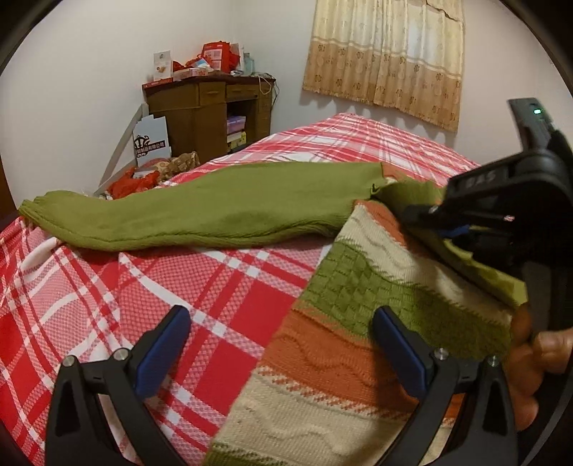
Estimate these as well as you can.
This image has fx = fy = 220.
Q1. What's the z-distance of the striped sweater at x=322, y=376 from the camera?
[a] 0.08m
[b] 0.14m
A1. a

Q2. Is the spot at pixel x=223, y=118 set back farther from the camera than the spot at pixel x=413, y=290?
[a] Yes
[b] No
A2. a

Q3. How far back from the lens is the plaid bed at x=107, y=305?
[a] 0.06m
[b] 0.10m
A3. b

Q4. What's the length of the vector from the plaid bed at x=107, y=305 to the striped sweater at x=322, y=376?
[a] 0.07m
[b] 0.13m
[c] 0.04m
A4. b

Q5. Next, the distance between the spot at pixel x=400, y=123 and the spot at pixel x=351, y=89.
[a] 0.11m
[b] 0.54m
[c] 1.19m
[d] 0.25m
A5. b

